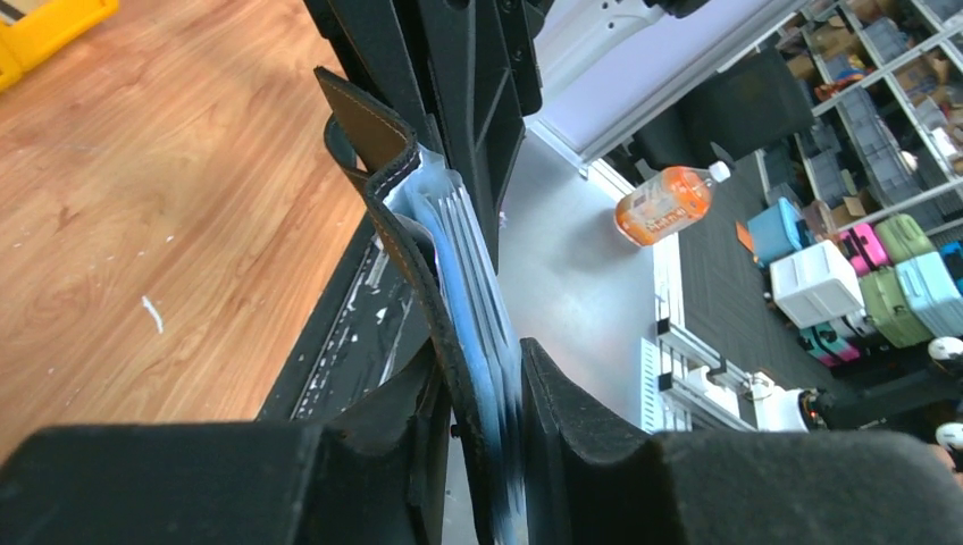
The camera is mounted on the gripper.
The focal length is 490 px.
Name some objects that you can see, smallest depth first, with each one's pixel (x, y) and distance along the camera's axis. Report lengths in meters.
- orange drink bottle: [677, 198]; 0.830 m
- black chair: [751, 106]; 2.313 m
- light blue suitcase: [931, 293]; 3.015 m
- green suitcase: [888, 310]; 3.218 m
- white storage box: [814, 285]; 3.311 m
- green suitcase: [901, 236]; 3.462 m
- pink suitcase: [860, 243]; 3.646 m
- gray storage bin: [892, 182]; 3.752 m
- light blue suitcase: [776, 233]; 3.798 m
- gray storage bin: [828, 181]; 4.186 m
- gray storage bin: [856, 106]; 4.215 m
- gray storage bin: [885, 34]; 4.381 m
- gray storage bin: [777, 191]; 4.482 m
- gray storage bin: [836, 65]; 4.640 m

